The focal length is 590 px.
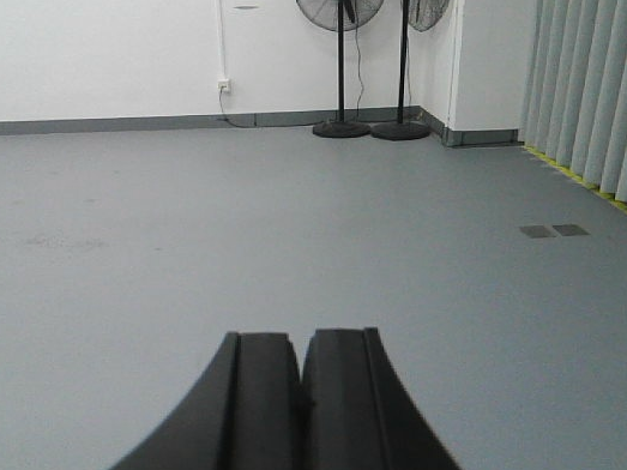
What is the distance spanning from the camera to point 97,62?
3.984 meters

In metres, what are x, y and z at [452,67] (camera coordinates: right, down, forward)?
(0.813, -0.981, 3.480)

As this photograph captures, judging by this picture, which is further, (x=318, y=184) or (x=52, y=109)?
(x=52, y=109)

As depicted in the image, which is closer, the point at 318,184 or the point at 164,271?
the point at 164,271

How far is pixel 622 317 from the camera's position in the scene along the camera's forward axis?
6.051 feet

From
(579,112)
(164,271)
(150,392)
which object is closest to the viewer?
(150,392)

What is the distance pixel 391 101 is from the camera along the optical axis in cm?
419.1

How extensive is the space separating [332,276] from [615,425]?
3.247 ft

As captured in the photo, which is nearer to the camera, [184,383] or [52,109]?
[184,383]

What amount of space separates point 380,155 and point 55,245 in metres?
1.881

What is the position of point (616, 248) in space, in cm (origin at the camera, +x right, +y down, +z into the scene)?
(114.3, 5.1, 228.4)

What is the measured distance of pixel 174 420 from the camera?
0.103 m

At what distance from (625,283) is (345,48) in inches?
101.71

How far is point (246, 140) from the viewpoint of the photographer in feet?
12.639

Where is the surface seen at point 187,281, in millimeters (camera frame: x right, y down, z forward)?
(-447, 164, 2097)

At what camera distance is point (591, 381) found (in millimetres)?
1567

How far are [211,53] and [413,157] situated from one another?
160.7 centimetres

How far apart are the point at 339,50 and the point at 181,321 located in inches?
100.81

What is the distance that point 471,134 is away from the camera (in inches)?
140.67

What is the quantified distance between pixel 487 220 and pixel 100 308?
1.601m

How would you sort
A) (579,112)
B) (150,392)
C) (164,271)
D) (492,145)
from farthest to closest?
(492,145) > (579,112) > (164,271) > (150,392)

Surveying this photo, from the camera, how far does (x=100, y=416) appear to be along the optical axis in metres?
1.464

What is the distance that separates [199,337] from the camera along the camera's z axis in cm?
177.1
